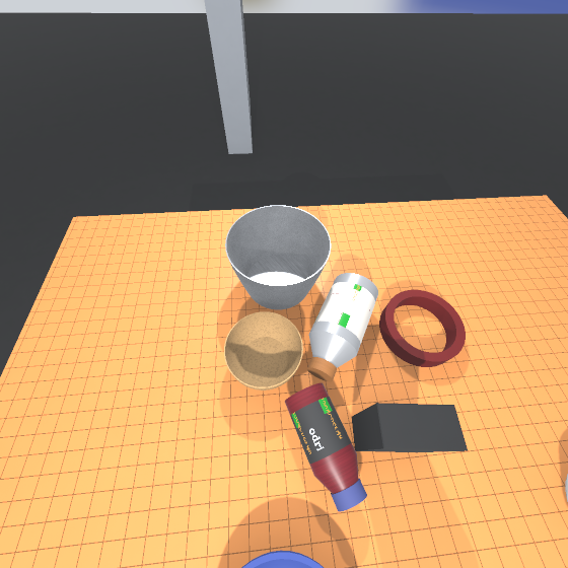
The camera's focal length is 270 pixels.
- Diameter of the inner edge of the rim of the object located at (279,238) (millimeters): 122
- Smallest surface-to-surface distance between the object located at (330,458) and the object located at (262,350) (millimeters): 14
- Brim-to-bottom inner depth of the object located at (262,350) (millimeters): 41
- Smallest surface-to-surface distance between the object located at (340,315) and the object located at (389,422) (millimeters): 39
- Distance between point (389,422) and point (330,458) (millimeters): 68
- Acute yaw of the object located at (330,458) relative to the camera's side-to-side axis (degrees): 67
